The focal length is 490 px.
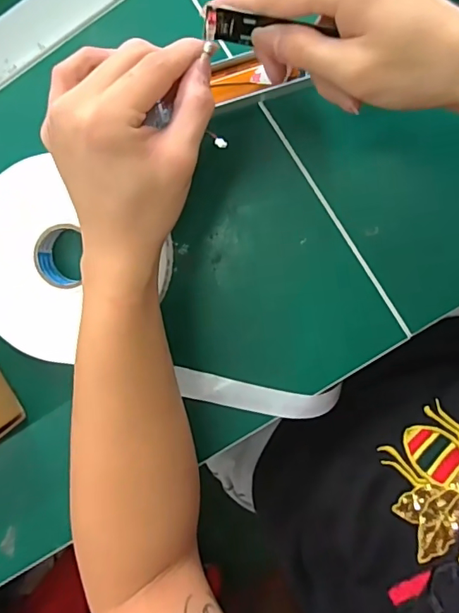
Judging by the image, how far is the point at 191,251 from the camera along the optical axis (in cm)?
34.4

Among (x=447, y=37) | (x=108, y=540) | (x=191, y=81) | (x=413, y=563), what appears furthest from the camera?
(x=413, y=563)

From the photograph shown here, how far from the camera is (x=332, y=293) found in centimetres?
33.6

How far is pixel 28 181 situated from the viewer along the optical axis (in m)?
0.335

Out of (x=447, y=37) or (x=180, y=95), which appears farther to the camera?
(x=180, y=95)

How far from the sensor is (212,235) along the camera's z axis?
0.340m

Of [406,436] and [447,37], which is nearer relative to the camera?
[447,37]

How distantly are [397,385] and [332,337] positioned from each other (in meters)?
0.087

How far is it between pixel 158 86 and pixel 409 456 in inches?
11.25

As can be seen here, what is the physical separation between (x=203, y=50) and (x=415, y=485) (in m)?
0.302

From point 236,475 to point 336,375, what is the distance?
0.201 meters

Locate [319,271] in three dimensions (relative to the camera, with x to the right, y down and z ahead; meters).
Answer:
(0.062, -0.025, 0.335)

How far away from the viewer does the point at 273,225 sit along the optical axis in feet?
1.096

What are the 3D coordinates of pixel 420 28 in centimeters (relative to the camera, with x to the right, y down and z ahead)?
(8.4, -12.2, 19.8)

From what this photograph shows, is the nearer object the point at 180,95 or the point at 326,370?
the point at 180,95

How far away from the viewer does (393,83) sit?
0.215 metres

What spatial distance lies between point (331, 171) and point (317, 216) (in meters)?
0.032

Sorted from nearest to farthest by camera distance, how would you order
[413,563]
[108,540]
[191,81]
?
[191,81]
[108,540]
[413,563]

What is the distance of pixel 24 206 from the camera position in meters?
0.339

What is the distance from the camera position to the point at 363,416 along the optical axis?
387 millimetres

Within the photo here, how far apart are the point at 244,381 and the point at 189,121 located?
0.604ft

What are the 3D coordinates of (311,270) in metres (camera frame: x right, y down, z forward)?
(0.057, -0.025, 0.336)

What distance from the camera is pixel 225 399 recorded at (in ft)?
1.164
